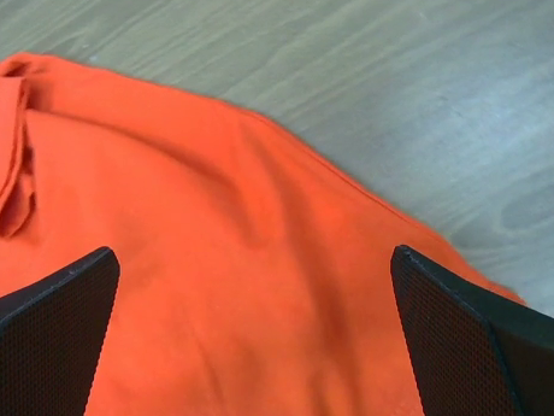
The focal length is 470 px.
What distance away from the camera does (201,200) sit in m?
0.266

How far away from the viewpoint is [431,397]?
115 mm

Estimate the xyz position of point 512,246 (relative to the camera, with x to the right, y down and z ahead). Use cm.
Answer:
(10.8, 1.8, 21.8)

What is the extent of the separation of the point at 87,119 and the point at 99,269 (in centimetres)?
18.5

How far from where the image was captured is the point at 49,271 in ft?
0.980

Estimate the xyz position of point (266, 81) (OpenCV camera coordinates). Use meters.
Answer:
(-0.006, -0.069, 0.256)

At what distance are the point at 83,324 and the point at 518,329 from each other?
0.102 m

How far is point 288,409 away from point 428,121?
16.3 centimetres

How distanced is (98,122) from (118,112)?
1.6cm

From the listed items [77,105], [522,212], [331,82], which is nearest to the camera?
[522,212]

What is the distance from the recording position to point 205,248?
266mm

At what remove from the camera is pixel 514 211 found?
0.217 meters

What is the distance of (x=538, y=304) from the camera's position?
0.703 feet

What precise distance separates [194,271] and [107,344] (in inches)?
2.94

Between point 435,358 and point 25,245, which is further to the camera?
point 25,245

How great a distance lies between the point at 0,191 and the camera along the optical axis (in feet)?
0.937

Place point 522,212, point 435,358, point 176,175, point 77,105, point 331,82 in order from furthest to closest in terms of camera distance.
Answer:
point 77,105, point 176,175, point 331,82, point 522,212, point 435,358

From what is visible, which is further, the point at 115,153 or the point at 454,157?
the point at 115,153

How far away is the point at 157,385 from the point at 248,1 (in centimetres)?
22.5

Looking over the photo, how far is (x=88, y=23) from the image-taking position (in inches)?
11.60

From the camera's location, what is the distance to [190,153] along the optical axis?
0.881 ft

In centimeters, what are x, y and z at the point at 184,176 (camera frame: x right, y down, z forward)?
(-5.2, -1.8, 26.7)

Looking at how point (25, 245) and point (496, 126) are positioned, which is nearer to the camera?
point (496, 126)
